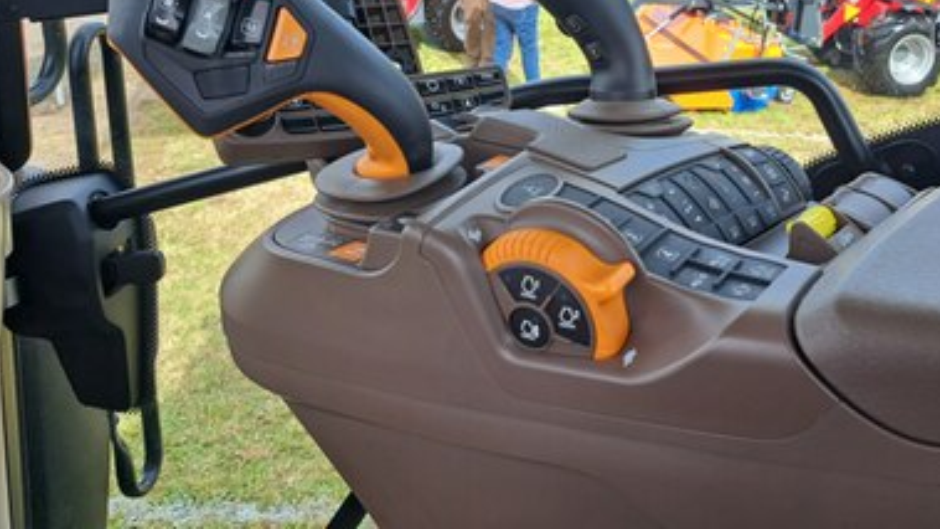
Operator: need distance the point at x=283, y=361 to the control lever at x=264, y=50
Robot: 17.2cm
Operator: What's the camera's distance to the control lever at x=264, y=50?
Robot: 94.5cm
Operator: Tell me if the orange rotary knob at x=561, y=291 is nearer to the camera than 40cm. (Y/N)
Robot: N
